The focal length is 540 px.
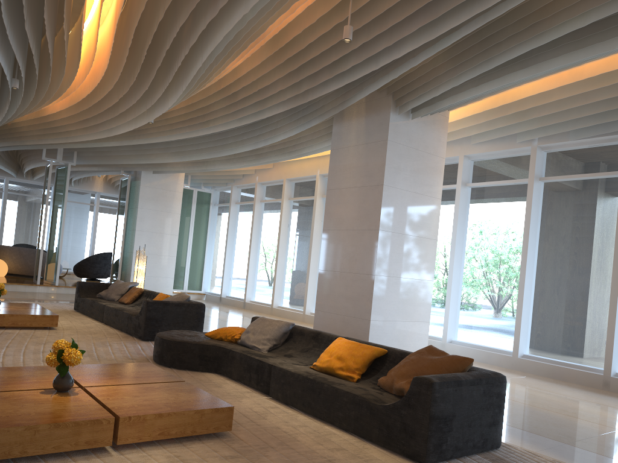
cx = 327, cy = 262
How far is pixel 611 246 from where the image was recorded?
24.7 feet

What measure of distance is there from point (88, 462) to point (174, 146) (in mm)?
10136

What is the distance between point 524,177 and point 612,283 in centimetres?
227

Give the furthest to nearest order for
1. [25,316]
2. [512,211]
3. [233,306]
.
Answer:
[233,306], [512,211], [25,316]

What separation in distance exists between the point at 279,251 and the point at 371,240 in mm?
6442

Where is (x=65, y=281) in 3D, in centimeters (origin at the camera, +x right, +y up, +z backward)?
(-773, -57, -1578)

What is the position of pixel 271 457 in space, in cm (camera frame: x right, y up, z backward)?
(-35, -124, -340)

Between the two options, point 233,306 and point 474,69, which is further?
point 233,306

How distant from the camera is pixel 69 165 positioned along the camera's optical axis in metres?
13.9

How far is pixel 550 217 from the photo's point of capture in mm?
8261

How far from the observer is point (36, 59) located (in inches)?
292

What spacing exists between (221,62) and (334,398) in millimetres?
4836

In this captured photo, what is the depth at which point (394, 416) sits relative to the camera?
3.72 m

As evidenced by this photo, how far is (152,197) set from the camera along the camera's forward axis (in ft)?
49.4

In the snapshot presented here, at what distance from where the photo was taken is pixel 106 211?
21.7 metres

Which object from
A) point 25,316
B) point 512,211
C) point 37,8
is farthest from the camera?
point 512,211

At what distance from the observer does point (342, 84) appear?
651cm

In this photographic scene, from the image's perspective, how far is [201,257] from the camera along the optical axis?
16.6m

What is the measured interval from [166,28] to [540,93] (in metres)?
5.04

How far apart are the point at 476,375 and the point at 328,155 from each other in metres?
9.18

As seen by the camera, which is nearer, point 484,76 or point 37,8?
point 484,76

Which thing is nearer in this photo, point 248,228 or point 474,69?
point 474,69

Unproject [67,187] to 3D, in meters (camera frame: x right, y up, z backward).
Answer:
(-6.77, 1.94, -13.93)
